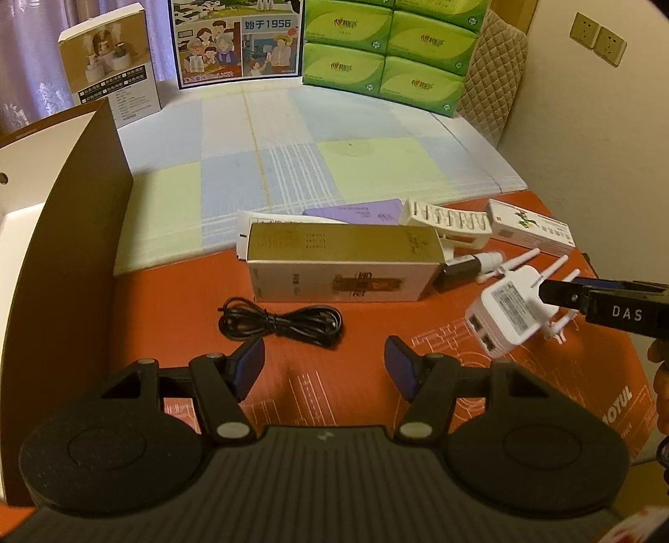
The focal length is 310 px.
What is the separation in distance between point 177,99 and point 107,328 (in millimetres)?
405

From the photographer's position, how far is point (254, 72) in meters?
0.464

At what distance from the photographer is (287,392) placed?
212 millimetres

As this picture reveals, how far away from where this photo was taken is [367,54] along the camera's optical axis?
15.85 inches

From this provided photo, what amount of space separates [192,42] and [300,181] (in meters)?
0.339

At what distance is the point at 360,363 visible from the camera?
23.0 cm

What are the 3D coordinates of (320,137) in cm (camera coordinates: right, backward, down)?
(-0.7, -38.5, -16.8)

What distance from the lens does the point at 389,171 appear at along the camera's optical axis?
35.8 centimetres

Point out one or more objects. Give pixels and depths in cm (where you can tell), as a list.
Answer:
- extender (506, 313): 22.5 cm
- coiled black cable (280, 323)
- purple box (356, 211): 28.8 cm
- tall brown carton (70, 250): 17.0 cm
- gold box (343, 262): 21.3 cm

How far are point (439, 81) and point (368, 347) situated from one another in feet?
1.385

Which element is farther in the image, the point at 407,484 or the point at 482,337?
the point at 482,337

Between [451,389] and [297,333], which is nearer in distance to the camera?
[451,389]

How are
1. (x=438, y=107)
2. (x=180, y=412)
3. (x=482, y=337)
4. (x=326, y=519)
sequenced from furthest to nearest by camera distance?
(x=438, y=107)
(x=482, y=337)
(x=180, y=412)
(x=326, y=519)

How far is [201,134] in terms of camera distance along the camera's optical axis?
0.374m

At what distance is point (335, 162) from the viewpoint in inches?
14.10

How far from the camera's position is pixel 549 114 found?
65.6cm

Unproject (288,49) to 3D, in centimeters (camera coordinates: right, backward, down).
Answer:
(-6.5, -44.4, -37.4)

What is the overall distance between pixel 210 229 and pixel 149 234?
67 mm
